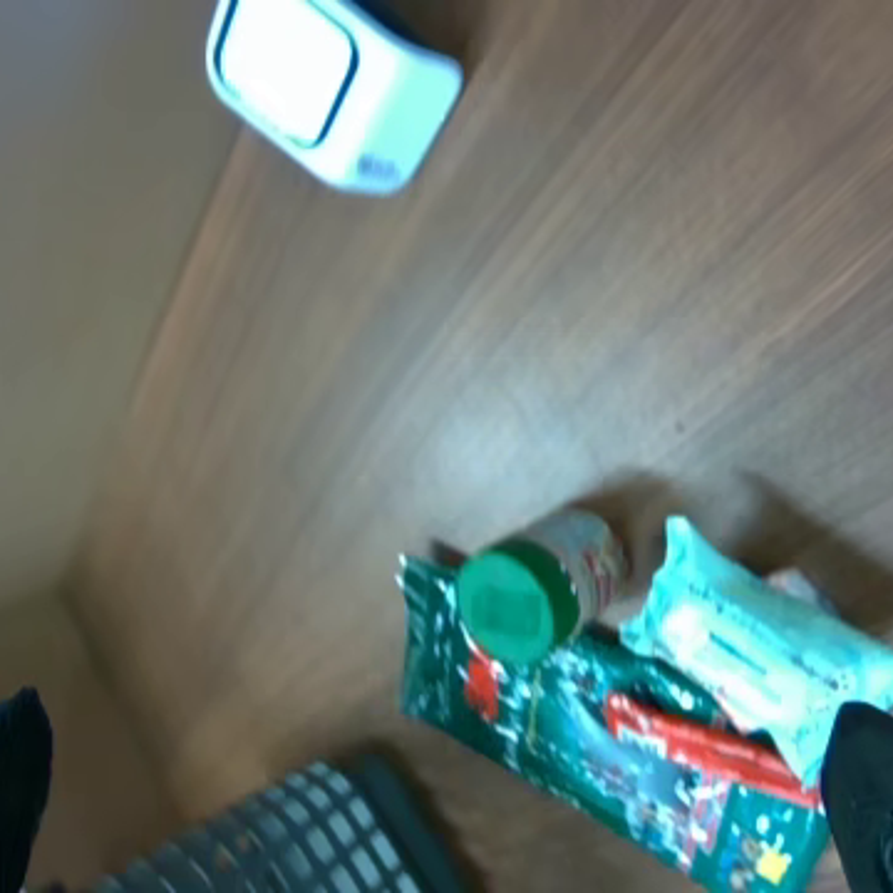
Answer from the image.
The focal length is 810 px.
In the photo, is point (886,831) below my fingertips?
Yes.

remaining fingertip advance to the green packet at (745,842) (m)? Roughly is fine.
The forward distance from the fingertips along the gripper's axis to the green packet at (745,842) is 0.24 meters.

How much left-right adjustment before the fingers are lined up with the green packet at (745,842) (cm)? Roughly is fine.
The left/right gap between the gripper fingers and the green packet at (745,842) measures 17 centimeters right.

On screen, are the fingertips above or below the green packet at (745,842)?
In the 2D image, the fingertips are above the green packet at (745,842).

